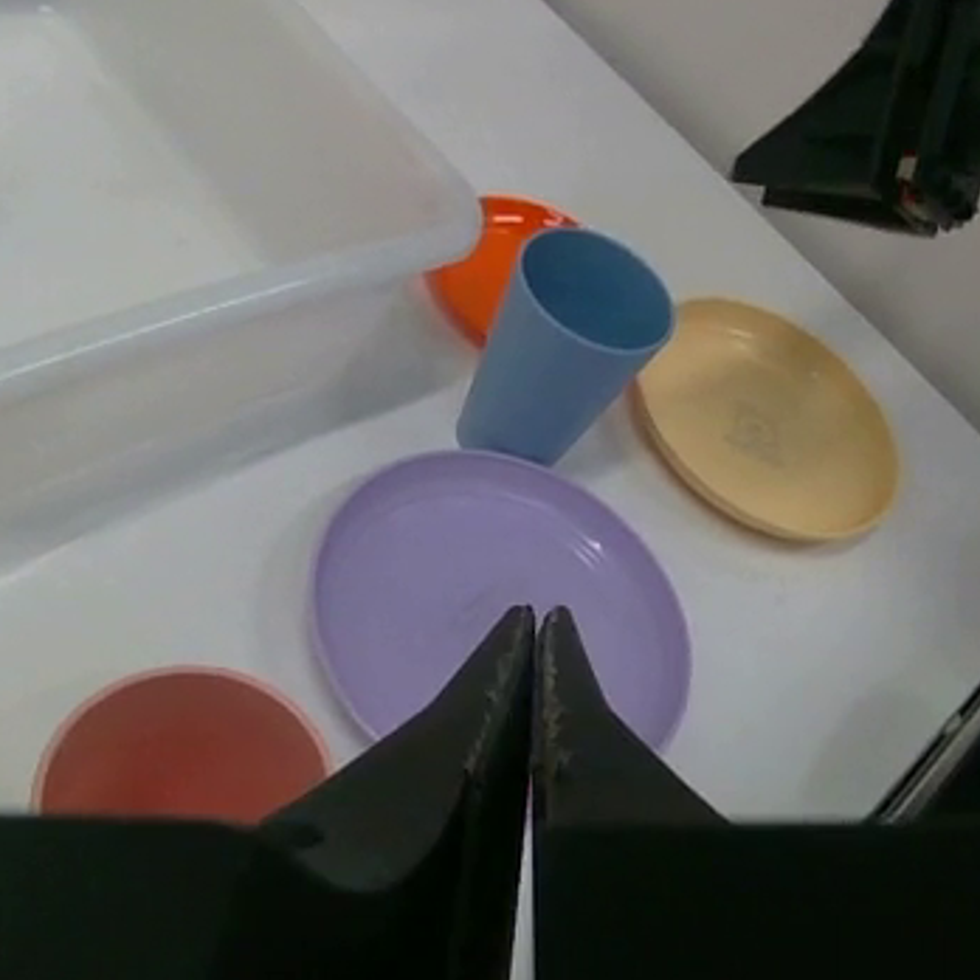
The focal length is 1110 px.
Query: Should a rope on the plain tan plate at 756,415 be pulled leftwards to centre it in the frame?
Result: yes
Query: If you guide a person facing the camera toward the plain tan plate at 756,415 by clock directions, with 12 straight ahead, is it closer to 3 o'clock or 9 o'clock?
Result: 9 o'clock
